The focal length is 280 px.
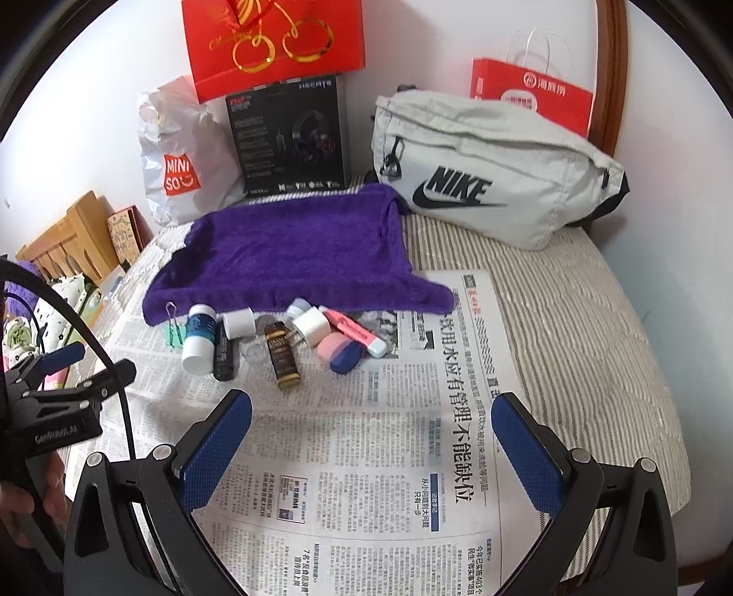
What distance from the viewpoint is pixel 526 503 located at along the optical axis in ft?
0.541

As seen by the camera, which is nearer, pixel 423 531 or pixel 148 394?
pixel 423 531

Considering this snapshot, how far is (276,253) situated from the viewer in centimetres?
38.1

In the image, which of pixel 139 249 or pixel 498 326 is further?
pixel 139 249

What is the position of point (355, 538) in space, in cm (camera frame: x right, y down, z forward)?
(-1.3, 17.1, 16.1)

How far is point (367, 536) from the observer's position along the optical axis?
0.534 feet

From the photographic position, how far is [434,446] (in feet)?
0.677

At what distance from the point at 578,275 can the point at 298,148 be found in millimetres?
522

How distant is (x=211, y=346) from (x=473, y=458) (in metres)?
0.273

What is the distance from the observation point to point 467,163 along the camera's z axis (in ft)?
1.107

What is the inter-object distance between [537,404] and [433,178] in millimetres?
323

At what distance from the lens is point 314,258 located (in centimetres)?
36.7

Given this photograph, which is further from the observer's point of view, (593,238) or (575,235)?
(593,238)

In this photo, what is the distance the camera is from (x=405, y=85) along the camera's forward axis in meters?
0.370

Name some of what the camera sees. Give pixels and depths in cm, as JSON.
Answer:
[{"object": "striped bed", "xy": [572, 320], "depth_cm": 28.6}]

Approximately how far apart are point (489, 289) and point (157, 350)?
0.418 metres

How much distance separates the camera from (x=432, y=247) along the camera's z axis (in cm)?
38.3

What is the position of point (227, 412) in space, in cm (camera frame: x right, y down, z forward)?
(-5.2, 3.6, 8.6)
